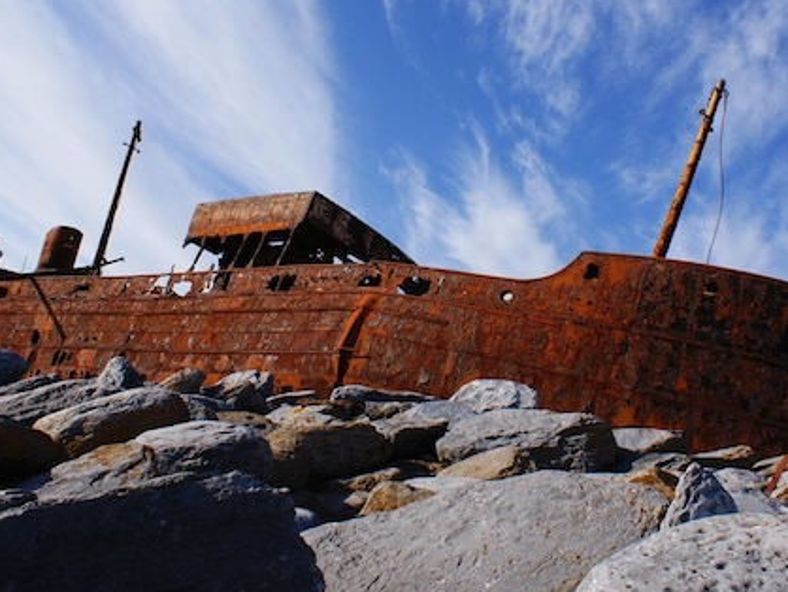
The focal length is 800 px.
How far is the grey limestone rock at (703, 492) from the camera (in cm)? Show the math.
Edge pixels: (659, 525), (737, 507)
True size ≈ 28.1 cm
Size in pixels = √((737 − 659)² + (525 − 507)²) = 80 px
Depth = focal length × true size / size in pixels = 800 × 28.1 / 80 = 281.0 cm
